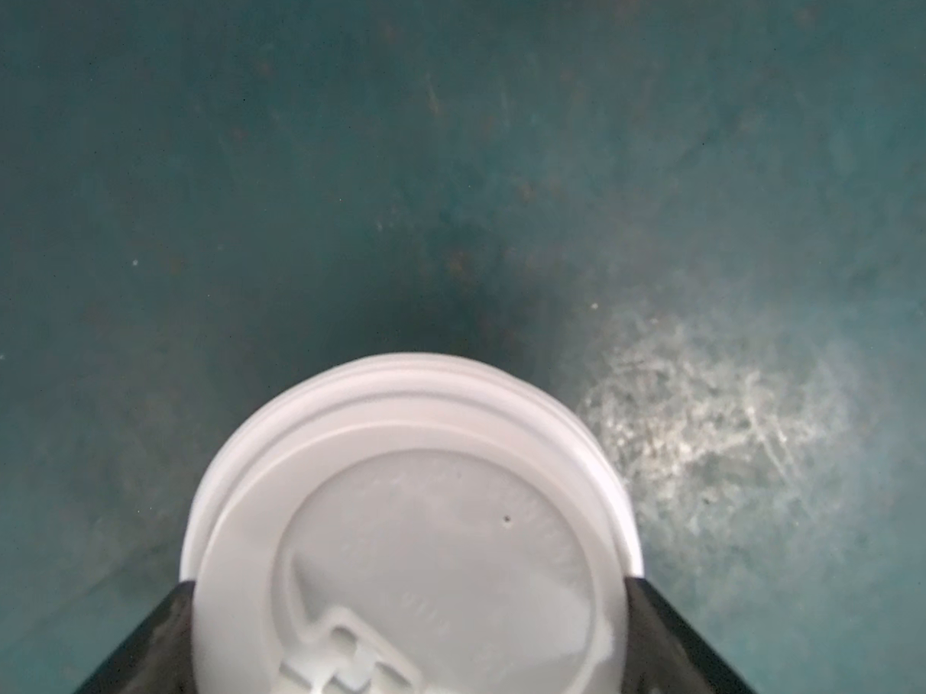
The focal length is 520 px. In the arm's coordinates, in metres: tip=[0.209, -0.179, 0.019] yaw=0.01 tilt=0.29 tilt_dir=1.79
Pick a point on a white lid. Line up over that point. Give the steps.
White lid: at (410, 542)
Spot straight below the gripper: (407, 621)
Offset right in the picture ≈ 0.001 m
Offset up in the picture ≈ 0.022 m
Picture right, in the arm's axes = (cos(yaw), sin(yaw)) = (cos(0.01), sin(0.01)) = (1.000, 0.010)
Picture up, in the arm's axes = (-sin(yaw), cos(yaw)) = (-0.010, 1.000)
Move = offset right × picture right + offset up × picture up = 0.001 × (1.000, 0.010) + 0.022 × (-0.010, 1.000) = (0.001, 0.022) m
New position = tip + move = (0.209, -0.179) + (0.001, 0.022) = (0.210, -0.157) m
Length of the move = √(0.001² + 0.022²) = 0.022 m
Lined up before the move (within 0.02 m)? 0.022 ≥ 0.02, so no
